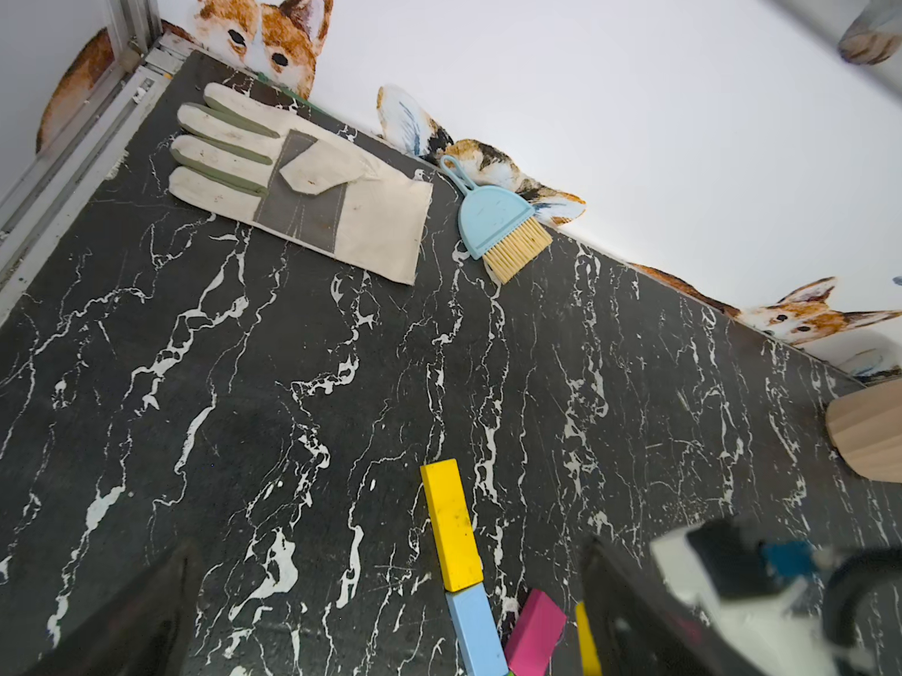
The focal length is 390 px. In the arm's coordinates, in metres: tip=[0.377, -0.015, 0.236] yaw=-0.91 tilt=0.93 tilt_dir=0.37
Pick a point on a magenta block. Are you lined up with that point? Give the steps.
Magenta block: pixel (539, 627)
Where the gripper would land if lowered vertically: (287, 531)
Error right in the picture ≈ 0.201 m
Error up in the picture ≈ -0.069 m
Picture right, in the arm's axes = (cos(yaw), sin(yaw)) = (cos(-0.91), sin(-0.91)) = (0.614, -0.790)
Picture up, in the arm's axes = (-sin(yaw), cos(yaw)) = (0.790, 0.614)
Move = error right * picture right + error up * picture up = 0.201 * (0.614, -0.790) + (-0.069) * (0.790, 0.614) = (0.069, -0.201) m
New position = tip + move = (0.377, -0.015) + (0.069, -0.201) = (0.446, -0.216) m
Length of the move = sqrt(0.069^2 + (-0.201)^2) = 0.213 m
Lined up (within 0.02 m)? 0.213 >= 0.02, so no
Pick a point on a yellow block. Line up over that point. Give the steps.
Yellow block: pixel (461, 567)
Where the gripper would land if lowered vertically: (287, 531)
Error right in the picture ≈ 0.134 m
Error up in the picture ≈ -0.026 m
Picture right, in the arm's axes = (cos(yaw), sin(yaw)) = (cos(-0.91), sin(-0.91)) = (0.614, -0.790)
Picture up, in the arm's axes = (-sin(yaw), cos(yaw)) = (0.790, 0.614)
Move = error right * picture right + error up * picture up = 0.134 * (0.614, -0.790) + (-0.026) * (0.790, 0.614) = (0.062, -0.122) m
New position = tip + move = (0.377, -0.015) + (0.062, -0.122) = (0.439, -0.137) m
Length of the move = sqrt(0.062^2 + (-0.122)^2) = 0.137 m
Lined up before the move (within 0.02 m)? 0.137 >= 0.02, so no
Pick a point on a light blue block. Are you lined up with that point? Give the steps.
Light blue block: pixel (473, 623)
Where the gripper would land if lowered vertically: (287, 531)
Error right in the picture ≈ 0.142 m
Error up in the picture ≈ -0.061 m
Picture right, in the arm's axes = (cos(yaw), sin(yaw)) = (cos(-0.91), sin(-0.91)) = (0.614, -0.790)
Picture up, in the arm's axes = (-sin(yaw), cos(yaw)) = (0.790, 0.614)
Move = error right * picture right + error up * picture up = 0.142 * (0.614, -0.790) + (-0.061) * (0.790, 0.614) = (0.039, -0.150) m
New position = tip + move = (0.377, -0.015) + (0.039, -0.150) = (0.416, -0.165) m
Length of the move = sqrt(0.039^2 + (-0.150)^2) = 0.155 m
Lined up (within 0.02 m)? 0.155 >= 0.02, so no
